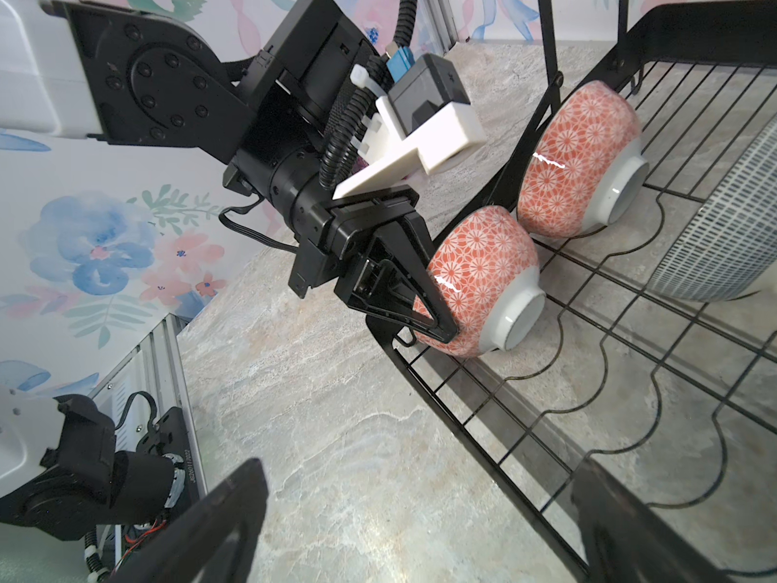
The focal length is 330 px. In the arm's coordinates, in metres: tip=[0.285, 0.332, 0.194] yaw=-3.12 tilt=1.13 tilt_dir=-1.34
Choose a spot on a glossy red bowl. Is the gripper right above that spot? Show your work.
Glossy red bowl: at (481, 282)
Spot straight below the gripper: (527, 516)
Offset right in the image ≈ 0.008 m (measured in the arm's xy plane; from this camera angle, the point appears left of the landing spot)
Offset up in the image ≈ 0.114 m
Image right, in the arm's axes = (cos(yaw), sin(yaw)) = (cos(-3.12), sin(-3.12)) = (-1.000, -0.022)
Image up, in the arm's axes = (-sin(yaw), cos(yaw)) = (0.022, -1.000)
Move = offset right × image right + offset up × image up = 0.008 × (-1.000, -0.022) + 0.114 × (0.022, -1.000) = (-0.005, -0.114) m
Goal = tip + move = (0.285, 0.332) + (-0.005, -0.114) = (0.280, 0.218) m
Length of the move = √((-0.005)² + (-0.114)²) = 0.114 m
Lined up (within 0.02 m)? 0.114 ≥ 0.02, so no
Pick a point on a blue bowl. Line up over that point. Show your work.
Blue bowl: at (750, 212)
Spot straight below the gripper: (527, 516)
Offset right in the image ≈ 0.151 m
Offset up in the image ≈ 0.115 m
Image right, in the arm's axes = (cos(yaw), sin(yaw)) = (cos(-3.12), sin(-3.12)) = (-1.000, -0.022)
Image up, in the arm's axes = (-sin(yaw), cos(yaw)) = (0.022, -1.000)
Move = offset right × image right + offset up × image up = 0.151 × (-1.000, -0.022) + 0.115 × (0.022, -1.000) = (-0.148, -0.118) m
Goal = tip + move = (0.285, 0.332) + (-0.148, -0.118) = (0.137, 0.214) m
Length of the move = √((-0.148)² + (-0.118)²) = 0.189 m
Lined up already (within 0.02 m)? 0.189 ≥ 0.02, so no
